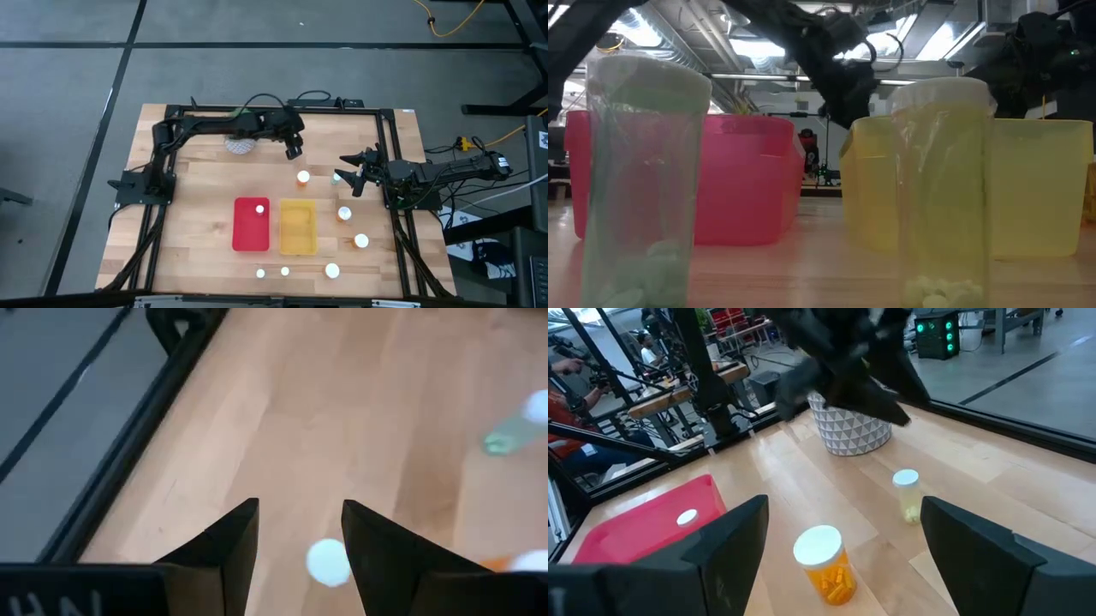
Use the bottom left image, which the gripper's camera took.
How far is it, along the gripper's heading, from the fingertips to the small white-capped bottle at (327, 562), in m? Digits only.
0.040

